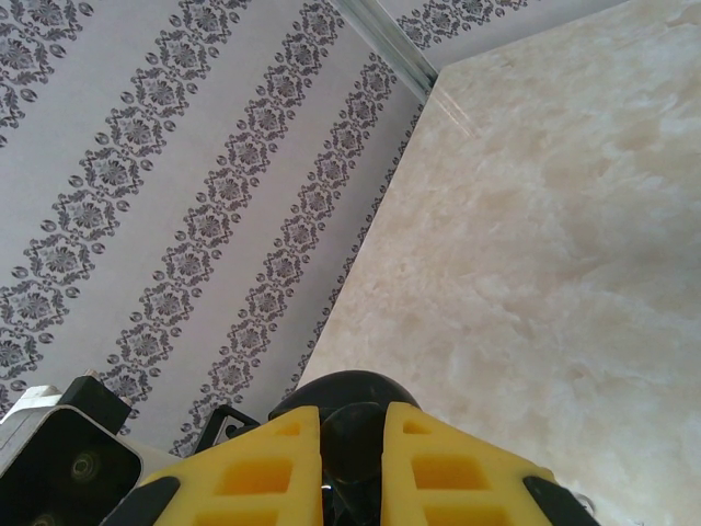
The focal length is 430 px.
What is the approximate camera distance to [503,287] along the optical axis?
1.482 ft

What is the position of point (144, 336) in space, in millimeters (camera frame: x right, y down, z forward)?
(-273, 91, 566)

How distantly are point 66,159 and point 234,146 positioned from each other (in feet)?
0.681

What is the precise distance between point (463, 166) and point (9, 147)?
1.767ft

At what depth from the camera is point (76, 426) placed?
5.30 inches

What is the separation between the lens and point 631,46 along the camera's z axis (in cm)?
46.9

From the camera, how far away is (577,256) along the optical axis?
1.333 feet

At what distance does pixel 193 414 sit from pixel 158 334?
0.429 ft

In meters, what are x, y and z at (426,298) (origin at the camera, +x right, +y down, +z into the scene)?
(0.092, 0.038, 0.524)

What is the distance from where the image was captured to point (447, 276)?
1.689 ft

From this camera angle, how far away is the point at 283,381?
69.6 centimetres

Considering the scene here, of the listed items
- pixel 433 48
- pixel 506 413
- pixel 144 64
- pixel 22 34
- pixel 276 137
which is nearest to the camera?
pixel 506 413

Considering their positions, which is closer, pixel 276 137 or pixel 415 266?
pixel 415 266

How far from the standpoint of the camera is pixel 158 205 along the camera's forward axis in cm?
56.0

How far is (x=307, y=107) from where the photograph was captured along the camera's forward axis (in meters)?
0.671

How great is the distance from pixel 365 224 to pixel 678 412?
535 millimetres

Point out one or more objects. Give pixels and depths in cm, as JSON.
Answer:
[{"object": "earbud", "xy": [353, 444], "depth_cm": 9.0}]

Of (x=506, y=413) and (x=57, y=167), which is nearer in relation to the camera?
(x=506, y=413)
